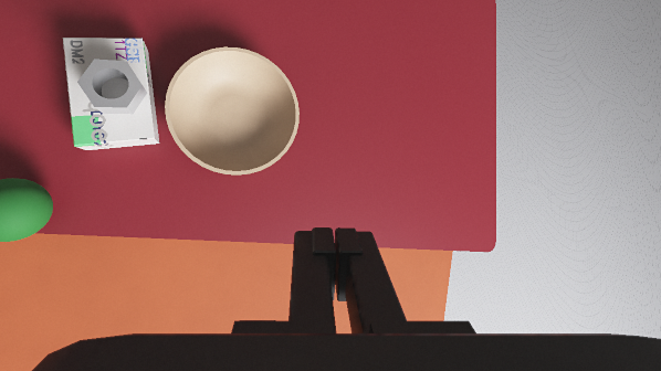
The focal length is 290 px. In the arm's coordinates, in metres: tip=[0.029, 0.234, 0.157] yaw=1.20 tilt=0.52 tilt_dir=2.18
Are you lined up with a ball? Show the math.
Ball: at (8, 210)
Spot straight below the gripper: (261, 216)
Error right in the picture ≈ -0.154 m
Error up in the picture ≈ 0.009 m
Picture right, in the arm's axes = (cos(yaw), sin(yaw)) = (cos(1.20), sin(1.20)) = (0.362, 0.932)
Picture up, in the arm's axes = (-sin(yaw), cos(yaw)) = (-0.932, 0.362)
Move = error right × picture right + error up × picture up = -0.154 × (0.362, 0.932) + 0.009 × (-0.932, 0.362) = (-0.064, -0.140) m
Goal = tip + move = (0.029, 0.234) + (-0.064, -0.140) = (-0.035, 0.094) m
Length of the move = √((-0.064)² + (-0.140)²) = 0.154 m
Lined up (within 0.02 m)? 0.154 ≥ 0.02, so no
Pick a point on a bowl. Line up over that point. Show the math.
Bowl: at (232, 110)
Spot straight below the gripper: (261, 216)
Error right in the picture ≈ -0.027 m
Error up in the picture ≈ 0.089 m
Picture right, in the arm's axes = (cos(yaw), sin(yaw)) = (cos(1.20), sin(1.20)) = (0.362, 0.932)
Picture up, in the arm's axes = (-sin(yaw), cos(yaw)) = (-0.932, 0.362)
Move = error right × picture right + error up × picture up = -0.027 × (0.362, 0.932) + 0.089 × (-0.932, 0.362) = (-0.093, 0.007) m
Goal = tip + move = (0.029, 0.234) + (-0.093, 0.007) = (-0.064, 0.241) m
Length of the move = √((-0.093)² + 0.007²) = 0.093 m
Lined up to begin with (within 0.02 m)? 0.093 ≥ 0.02, so no
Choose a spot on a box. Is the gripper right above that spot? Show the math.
Box: at (97, 123)
Spot straight below the gripper: (261, 216)
Error right in the picture ≈ -0.119 m
Error up in the picture ≈ 0.068 m
Picture right, in the arm's axes = (cos(yaw), sin(yaw)) = (cos(1.20), sin(1.20)) = (0.362, 0.932)
Picture up, in the arm's axes = (-sin(yaw), cos(yaw)) = (-0.932, 0.362)
Move = error right × picture right + error up × picture up = -0.119 × (0.362, 0.932) + 0.068 × (-0.932, 0.362) = (-0.106, -0.086) m
Goal = tip + move = (0.029, 0.234) + (-0.106, -0.086) = (-0.077, 0.148) m
Length of the move = √((-0.106)² + (-0.086)²) = 0.136 m
Lined up (within 0.02 m)? 0.136 ≥ 0.02, so no
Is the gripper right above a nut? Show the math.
Nut: at (103, 75)
Spot straight below the gripper: (261, 216)
Error right in the picture ≈ -0.114 m
Error up in the picture ≈ 0.098 m
Picture right, in the arm's axes = (cos(yaw), sin(yaw)) = (cos(1.20), sin(1.20)) = (0.362, 0.932)
Picture up, in the arm's axes = (-sin(yaw), cos(yaw)) = (-0.932, 0.362)
Move = error right × picture right + error up × picture up = -0.114 × (0.362, 0.932) + 0.098 × (-0.932, 0.362) = (-0.133, -0.071) m
Goal = tip + move = (0.029, 0.234) + (-0.133, -0.071) = (-0.104, 0.163) m
Length of the move = √((-0.133)² + (-0.071)²) = 0.151 m
Lined up (within 0.02 m)? 0.151 ≥ 0.02, so no
